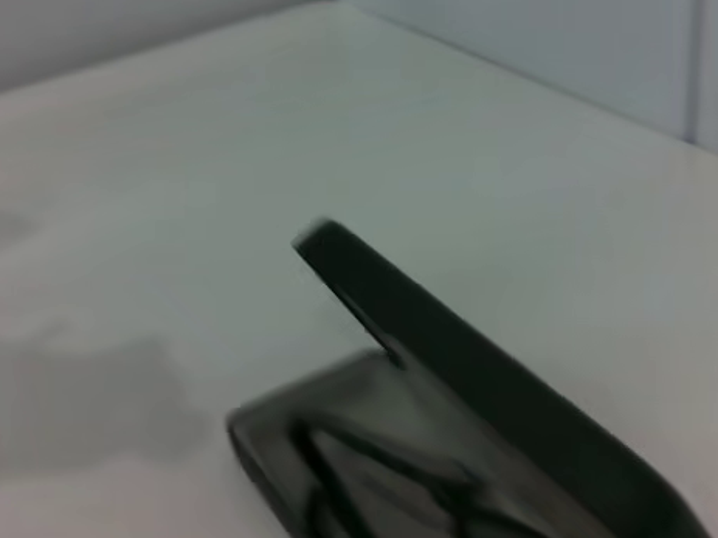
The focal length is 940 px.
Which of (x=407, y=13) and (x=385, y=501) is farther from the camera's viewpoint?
(x=407, y=13)

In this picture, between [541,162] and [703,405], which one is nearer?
[703,405]

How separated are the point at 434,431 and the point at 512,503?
0.04 meters

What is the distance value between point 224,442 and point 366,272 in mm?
92

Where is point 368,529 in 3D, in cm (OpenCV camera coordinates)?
(0.3, 7.9, 28.7)

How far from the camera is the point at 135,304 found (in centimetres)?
41.2

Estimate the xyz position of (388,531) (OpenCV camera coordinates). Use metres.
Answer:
(0.009, 0.079, 0.286)

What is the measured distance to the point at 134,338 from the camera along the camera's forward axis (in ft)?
1.28

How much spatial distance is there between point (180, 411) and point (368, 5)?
17.51 inches

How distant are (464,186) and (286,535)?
22.3 centimetres

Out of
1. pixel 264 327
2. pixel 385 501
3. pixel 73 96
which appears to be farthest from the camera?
pixel 73 96

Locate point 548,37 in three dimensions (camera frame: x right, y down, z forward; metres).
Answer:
(0.109, -0.133, 0.541)

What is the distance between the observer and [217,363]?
1.211ft

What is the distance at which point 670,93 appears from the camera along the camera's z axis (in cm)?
47.5

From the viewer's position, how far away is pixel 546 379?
0.34 meters

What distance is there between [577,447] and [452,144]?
0.977 feet

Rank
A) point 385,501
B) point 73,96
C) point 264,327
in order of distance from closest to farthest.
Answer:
point 385,501 → point 264,327 → point 73,96

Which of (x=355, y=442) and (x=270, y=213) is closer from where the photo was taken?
(x=355, y=442)

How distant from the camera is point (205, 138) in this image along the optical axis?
1.798ft

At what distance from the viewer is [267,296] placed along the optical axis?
40.4cm

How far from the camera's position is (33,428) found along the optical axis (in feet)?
1.15

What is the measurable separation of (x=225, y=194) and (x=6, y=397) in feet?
0.53

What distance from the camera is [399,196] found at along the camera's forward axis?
46.4 centimetres
